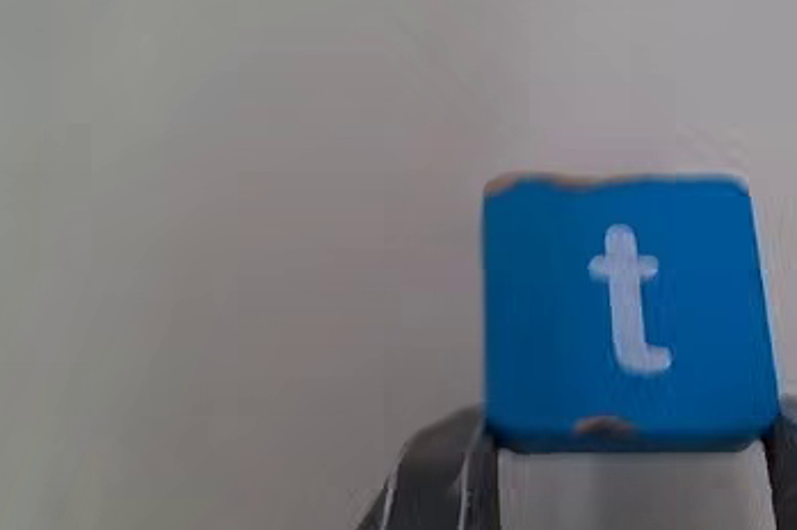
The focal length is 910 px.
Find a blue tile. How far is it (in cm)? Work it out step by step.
Pixel: (629, 339)
Endpoints: (486, 314), (766, 311)
Size in pixels = sqrt((766 - 486)^2 + (314 - 311)^2) = 280 px
Actual size: about 3.0 cm
Distance = focal length * actual size / size in pixels = 910 * 3.0 / 280 = 9.8 cm
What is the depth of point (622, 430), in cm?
9.2
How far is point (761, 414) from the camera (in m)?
0.092
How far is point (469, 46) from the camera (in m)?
0.138
